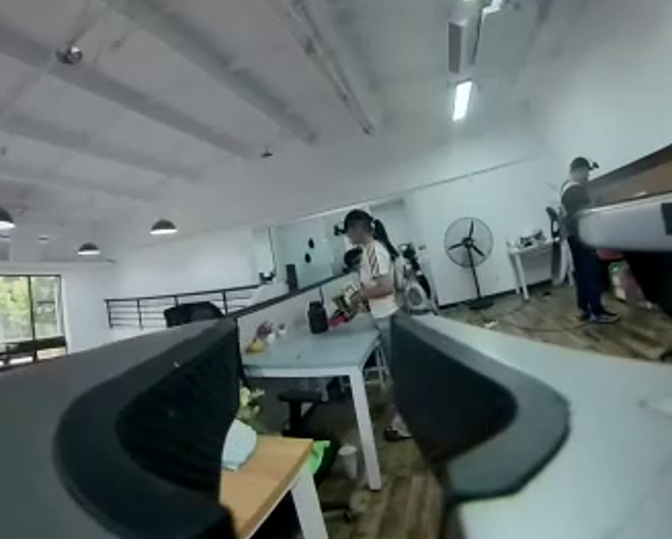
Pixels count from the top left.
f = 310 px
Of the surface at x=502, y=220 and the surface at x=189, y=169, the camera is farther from the surface at x=189, y=169.
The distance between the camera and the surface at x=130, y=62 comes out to 255 cm.
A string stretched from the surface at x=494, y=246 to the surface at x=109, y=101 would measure 633 cm.
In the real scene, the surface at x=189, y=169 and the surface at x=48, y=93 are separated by 365 cm, point to point.
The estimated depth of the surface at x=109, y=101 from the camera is 295 cm.
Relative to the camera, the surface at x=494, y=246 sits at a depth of 517 cm.
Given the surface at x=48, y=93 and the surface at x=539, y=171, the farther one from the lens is the surface at x=539, y=171.
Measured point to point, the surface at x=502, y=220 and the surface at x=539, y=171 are 112 cm apart.
